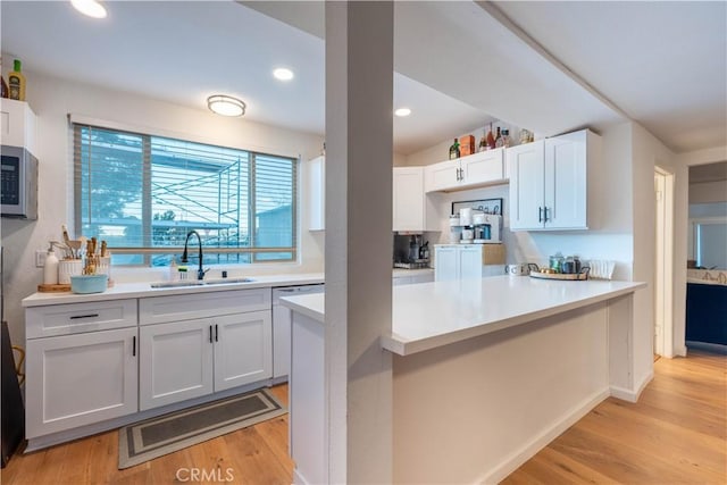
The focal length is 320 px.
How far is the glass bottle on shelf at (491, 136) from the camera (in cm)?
332.2
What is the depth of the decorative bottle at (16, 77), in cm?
213.9
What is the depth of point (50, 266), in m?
2.197
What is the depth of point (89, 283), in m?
2.076
